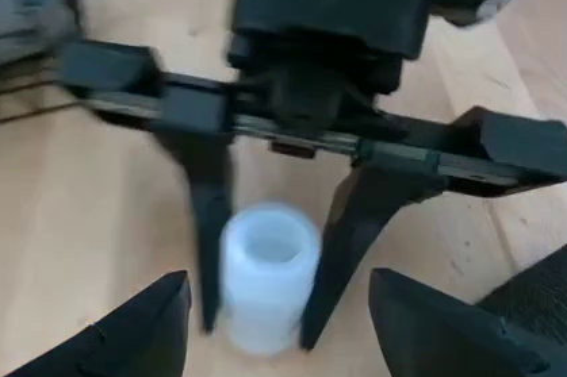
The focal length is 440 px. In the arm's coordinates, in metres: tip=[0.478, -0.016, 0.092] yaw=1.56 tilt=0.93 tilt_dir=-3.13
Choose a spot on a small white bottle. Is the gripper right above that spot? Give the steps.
Small white bottle: at (268, 277)
Where the gripper would land: (272, 367)
Gap right in the image ~ -0.003 m
Gap up in the image ~ 0.012 m
Image right, in the arm's axes = (cos(yaw), sin(yaw)) = (cos(1.56), sin(1.56)) = (0.011, 1.000)
Image up, in the arm's axes = (-sin(yaw), cos(yaw)) = (-1.000, 0.011)
Move = gap right * image right + gap up * image up = -0.003 * (0.011, 1.000) + 0.012 * (-1.000, 0.011) = (-0.012, -0.003) m
New position = tip + move = (0.478, -0.016) + (-0.012, -0.003) = (0.466, -0.019) m
Distance to move = sqrt((-0.012)**2 + (-0.003)**2) = 0.012 m
Lined up (within 0.02 m)? 0.012 < 0.02, so yes
